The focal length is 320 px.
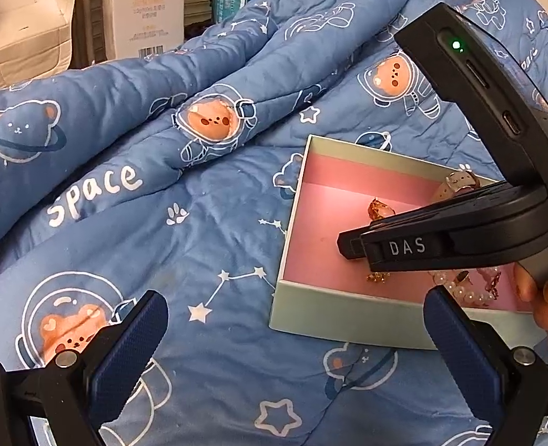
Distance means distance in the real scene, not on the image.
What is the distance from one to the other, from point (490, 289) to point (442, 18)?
21.0 centimetres

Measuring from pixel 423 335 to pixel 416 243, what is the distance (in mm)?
84

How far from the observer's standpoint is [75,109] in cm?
17.7

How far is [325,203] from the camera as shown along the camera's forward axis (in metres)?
0.269

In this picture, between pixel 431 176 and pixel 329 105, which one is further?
pixel 329 105

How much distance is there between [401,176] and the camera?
10.36 inches

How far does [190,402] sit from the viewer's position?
0.457 feet

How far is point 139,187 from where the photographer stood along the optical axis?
21.4 cm

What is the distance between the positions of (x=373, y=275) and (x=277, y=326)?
0.259 ft

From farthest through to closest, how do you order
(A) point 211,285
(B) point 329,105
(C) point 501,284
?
(B) point 329,105, (C) point 501,284, (A) point 211,285

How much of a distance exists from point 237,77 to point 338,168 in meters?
0.123

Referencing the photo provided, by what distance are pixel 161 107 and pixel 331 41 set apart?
0.589 feet

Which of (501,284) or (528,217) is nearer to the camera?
(528,217)

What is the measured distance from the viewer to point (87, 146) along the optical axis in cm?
19.4

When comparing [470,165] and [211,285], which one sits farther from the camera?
[470,165]

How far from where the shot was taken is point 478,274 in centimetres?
22.6

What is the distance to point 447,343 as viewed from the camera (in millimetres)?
88

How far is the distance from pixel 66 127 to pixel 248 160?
16.4 cm

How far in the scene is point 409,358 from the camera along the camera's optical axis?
172 millimetres

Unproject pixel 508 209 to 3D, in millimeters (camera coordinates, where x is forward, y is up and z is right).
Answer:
(79, 3, 71)

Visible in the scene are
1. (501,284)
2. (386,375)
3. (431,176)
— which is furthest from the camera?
(431,176)

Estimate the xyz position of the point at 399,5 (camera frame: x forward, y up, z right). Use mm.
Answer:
(318, 274, 156)

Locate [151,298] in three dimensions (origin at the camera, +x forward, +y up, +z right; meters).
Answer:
(0.106, -0.027, -0.043)
